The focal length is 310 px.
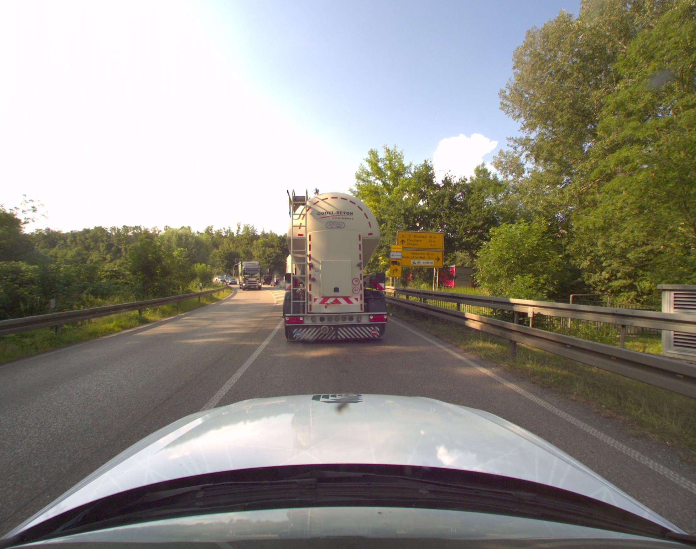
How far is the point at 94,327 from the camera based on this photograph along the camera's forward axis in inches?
339

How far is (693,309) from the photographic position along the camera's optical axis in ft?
22.2

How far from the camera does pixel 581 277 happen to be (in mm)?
24575

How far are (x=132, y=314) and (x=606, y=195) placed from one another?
2565 cm

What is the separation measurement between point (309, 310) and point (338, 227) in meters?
2.13

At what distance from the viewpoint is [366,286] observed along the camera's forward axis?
8.48m

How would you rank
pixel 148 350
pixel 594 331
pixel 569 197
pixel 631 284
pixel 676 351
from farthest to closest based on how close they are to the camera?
pixel 569 197, pixel 631 284, pixel 594 331, pixel 676 351, pixel 148 350

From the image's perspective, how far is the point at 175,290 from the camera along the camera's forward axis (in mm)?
20040

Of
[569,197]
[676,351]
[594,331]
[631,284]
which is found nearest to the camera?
[676,351]

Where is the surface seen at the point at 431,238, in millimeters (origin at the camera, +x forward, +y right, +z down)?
(18051, 4788, -2052)

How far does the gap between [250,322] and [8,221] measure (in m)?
17.1

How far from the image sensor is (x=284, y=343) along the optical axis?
7233mm

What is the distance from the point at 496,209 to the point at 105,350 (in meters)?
28.2

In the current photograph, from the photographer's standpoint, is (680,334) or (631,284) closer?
(680,334)

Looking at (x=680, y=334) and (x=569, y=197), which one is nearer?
(x=680, y=334)

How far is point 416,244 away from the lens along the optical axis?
707 inches

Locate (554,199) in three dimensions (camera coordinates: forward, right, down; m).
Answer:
(28.87, 18.65, -6.76)

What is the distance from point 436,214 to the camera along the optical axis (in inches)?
1011

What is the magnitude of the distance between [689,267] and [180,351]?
520 inches

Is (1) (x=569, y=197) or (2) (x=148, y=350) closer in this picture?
(2) (x=148, y=350)

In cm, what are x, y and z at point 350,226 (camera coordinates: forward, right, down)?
(763, 5, -118)

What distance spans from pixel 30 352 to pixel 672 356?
12883 mm

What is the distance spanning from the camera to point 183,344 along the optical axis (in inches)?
283
